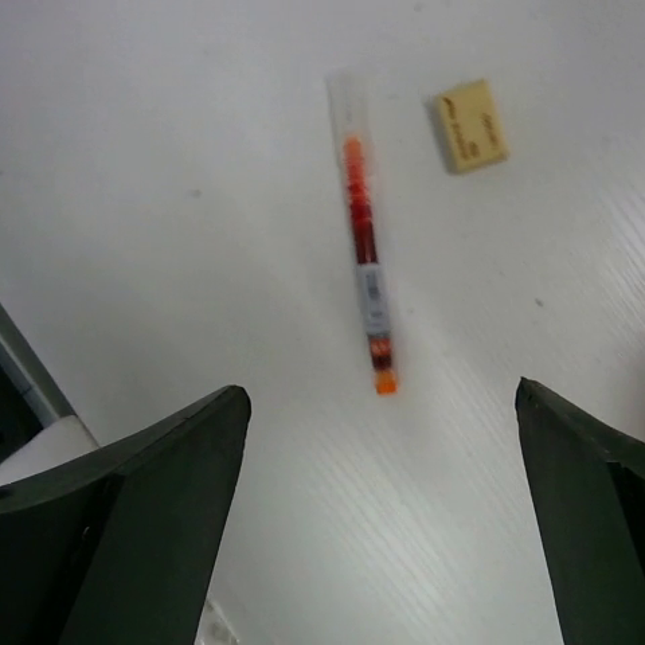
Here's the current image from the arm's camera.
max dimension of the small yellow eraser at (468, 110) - 3.4 centimeters
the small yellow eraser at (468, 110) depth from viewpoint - 21.6 centimeters
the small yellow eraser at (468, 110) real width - 2.2 centimeters
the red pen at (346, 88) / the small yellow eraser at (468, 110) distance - 5.6 centimeters
